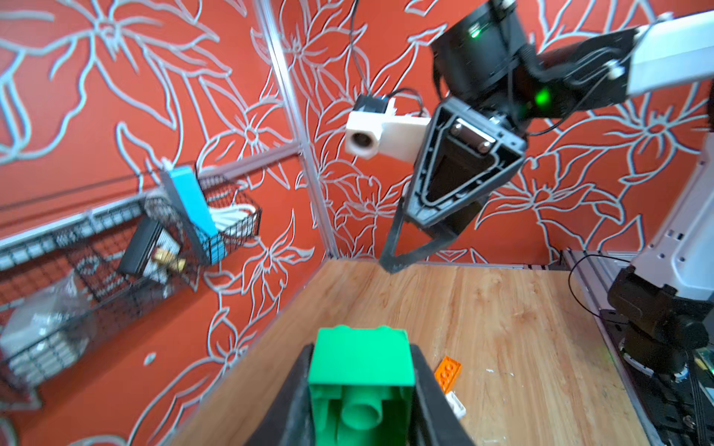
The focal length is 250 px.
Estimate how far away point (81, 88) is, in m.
0.389
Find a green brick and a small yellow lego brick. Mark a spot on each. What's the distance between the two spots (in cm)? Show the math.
Green brick: at (360, 378), depth ≈ 6.7 cm
Small yellow lego brick: at (447, 372), depth ≈ 43.7 cm
Difference in the image plane ≈ 26.3 cm
Depth difference = 43.7 - 6.7 = 37.0 cm
Straight-line distance = √(difference in the image plane² + depth difference²) = √(26.3² + 37.0²) = 45.4 cm
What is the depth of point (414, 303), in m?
0.621
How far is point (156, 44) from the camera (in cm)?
47.7
